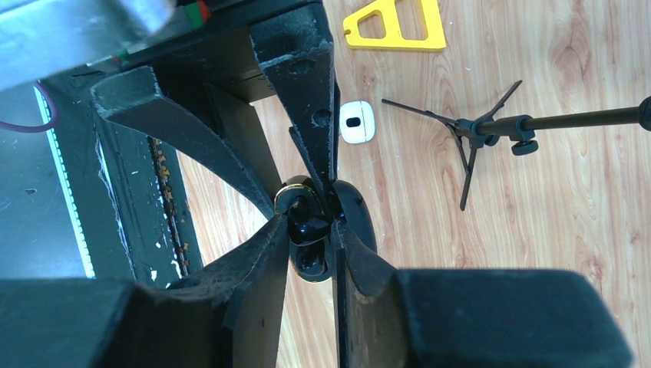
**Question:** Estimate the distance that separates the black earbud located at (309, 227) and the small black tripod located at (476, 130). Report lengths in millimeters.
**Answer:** 309 mm

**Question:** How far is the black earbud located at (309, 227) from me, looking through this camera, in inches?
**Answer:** 5.5 in

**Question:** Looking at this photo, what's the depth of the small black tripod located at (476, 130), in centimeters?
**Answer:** 37.7 cm

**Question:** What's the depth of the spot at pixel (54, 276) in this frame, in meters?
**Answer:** 0.459 m

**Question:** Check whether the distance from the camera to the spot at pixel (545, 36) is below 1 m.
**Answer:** Yes

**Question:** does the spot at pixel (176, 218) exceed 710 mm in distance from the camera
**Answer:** No

